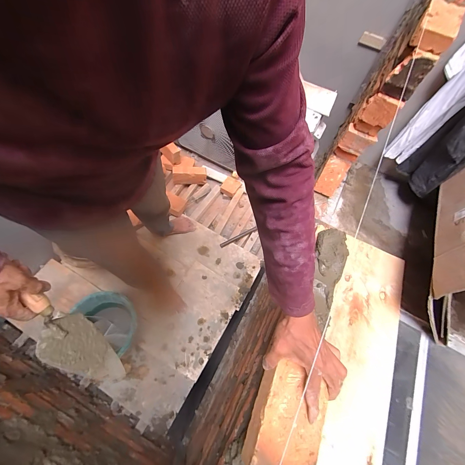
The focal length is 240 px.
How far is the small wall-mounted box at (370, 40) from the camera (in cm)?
101.8
